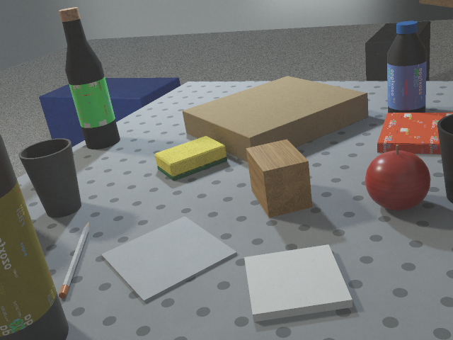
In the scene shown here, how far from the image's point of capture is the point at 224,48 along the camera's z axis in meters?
4.71

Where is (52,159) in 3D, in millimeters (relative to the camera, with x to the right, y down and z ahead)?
(-214, -13, 624)

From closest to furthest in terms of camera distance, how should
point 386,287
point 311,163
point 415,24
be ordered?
point 386,287 → point 311,163 → point 415,24

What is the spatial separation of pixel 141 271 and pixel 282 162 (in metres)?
0.20

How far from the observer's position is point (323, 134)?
78.3cm

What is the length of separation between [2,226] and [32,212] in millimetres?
325

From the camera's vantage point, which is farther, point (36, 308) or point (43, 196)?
point (43, 196)

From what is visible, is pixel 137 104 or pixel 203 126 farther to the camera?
pixel 137 104

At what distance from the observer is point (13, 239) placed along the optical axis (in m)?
0.39

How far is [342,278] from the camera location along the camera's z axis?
0.46 metres

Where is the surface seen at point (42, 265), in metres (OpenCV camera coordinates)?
(-0.153, 0.080, 0.421)

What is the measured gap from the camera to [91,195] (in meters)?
0.71

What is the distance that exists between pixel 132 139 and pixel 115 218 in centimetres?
28.2

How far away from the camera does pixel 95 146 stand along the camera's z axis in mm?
876

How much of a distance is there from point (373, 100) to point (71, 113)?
2.12 metres

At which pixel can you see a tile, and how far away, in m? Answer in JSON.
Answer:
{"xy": [166, 257], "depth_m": 0.538}

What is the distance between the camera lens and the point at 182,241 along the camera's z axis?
563 millimetres

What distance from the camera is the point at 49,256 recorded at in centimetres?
57.9
